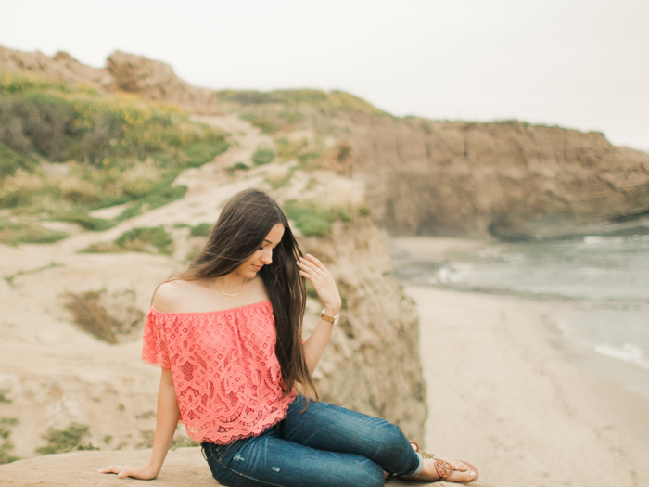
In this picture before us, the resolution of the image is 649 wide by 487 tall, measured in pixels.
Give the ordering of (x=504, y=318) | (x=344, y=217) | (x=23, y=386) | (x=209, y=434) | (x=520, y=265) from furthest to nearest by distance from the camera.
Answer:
(x=520, y=265) > (x=504, y=318) > (x=344, y=217) > (x=23, y=386) > (x=209, y=434)

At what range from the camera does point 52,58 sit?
26755 millimetres

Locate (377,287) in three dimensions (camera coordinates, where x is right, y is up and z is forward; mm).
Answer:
(863, -772, 9889)

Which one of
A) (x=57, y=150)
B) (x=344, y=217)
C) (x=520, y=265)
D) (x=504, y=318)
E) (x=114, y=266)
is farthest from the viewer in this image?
(x=520, y=265)

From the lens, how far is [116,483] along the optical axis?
2710mm

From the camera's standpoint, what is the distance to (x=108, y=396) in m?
4.64

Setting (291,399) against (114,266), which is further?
(114,266)

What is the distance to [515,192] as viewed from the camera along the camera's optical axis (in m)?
36.5

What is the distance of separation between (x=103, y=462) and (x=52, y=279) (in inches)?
195

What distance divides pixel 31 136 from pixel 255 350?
14.9m

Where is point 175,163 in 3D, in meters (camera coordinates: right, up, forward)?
(-4.22, 2.23, 14.82)

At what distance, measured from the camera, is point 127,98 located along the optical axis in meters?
21.7

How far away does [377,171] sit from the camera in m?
33.3

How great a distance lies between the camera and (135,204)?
11670 millimetres

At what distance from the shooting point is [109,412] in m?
4.54

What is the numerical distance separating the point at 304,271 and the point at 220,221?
0.54 metres

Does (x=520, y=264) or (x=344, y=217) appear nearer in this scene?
(x=344, y=217)

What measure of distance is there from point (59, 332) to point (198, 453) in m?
3.64

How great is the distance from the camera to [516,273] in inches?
1046

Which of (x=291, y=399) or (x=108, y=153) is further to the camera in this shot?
(x=108, y=153)

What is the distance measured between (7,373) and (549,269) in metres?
26.1

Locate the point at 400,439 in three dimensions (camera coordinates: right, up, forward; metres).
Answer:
(0.37, -1.00, 2.87)

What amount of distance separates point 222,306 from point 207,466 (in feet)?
3.94
